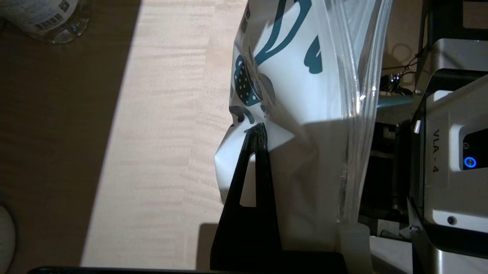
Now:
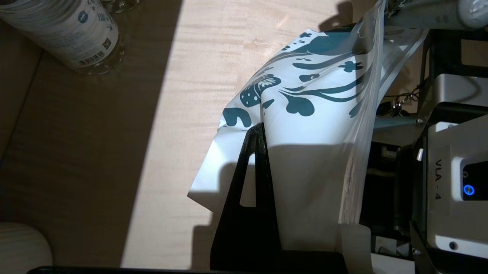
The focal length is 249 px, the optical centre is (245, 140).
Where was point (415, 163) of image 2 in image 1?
[413, 136]
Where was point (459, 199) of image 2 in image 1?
[458, 170]
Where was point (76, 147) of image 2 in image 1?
[41, 119]
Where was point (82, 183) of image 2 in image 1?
[46, 156]
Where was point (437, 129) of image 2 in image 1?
[435, 98]
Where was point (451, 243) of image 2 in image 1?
[449, 218]
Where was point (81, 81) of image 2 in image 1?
[45, 51]
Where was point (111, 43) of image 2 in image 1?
[69, 5]
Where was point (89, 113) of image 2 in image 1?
[54, 84]
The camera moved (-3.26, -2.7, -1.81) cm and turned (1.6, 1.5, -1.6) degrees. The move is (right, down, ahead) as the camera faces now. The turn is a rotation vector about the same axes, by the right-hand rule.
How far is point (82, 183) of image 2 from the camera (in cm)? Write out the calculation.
In image 1: (46, 156)
Lens distortion: small
Without the rotation = (46, 156) rotated by (-1.6, -1.5, 1.6) degrees = (34, 158)
Disparity in x = 34 - 82 = -48 px
Pixels from centre = 34 - 245 = -211 px
Depth = (focal length · move right - pixels from centre · move ahead) / disparity = (249 · (-3.26) - (-211) · (-1.81)) / (-48) = (-811.74 - 381.91) / (-48) = -1193.65 / (-48) = 24.9 cm
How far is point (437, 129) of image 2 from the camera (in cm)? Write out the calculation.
In image 1: (435, 98)
Lens distortion: small
Without the rotation = (435, 98) rotated by (-1.6, -1.5, 1.6) degrees = (425, 111)
Disparity in y = 111 - 129 = -18 px
Pixels from centre = 111 - 140 = -29 px
Depth = (focal length · move down - pixels from centre · move ahead) / disparity = (249 · (-2.7) - (-29) · (-1.81)) / (-18) = (-672.3 - 52.49) / (-18) = -724.79 / (-18) = 40.3 cm
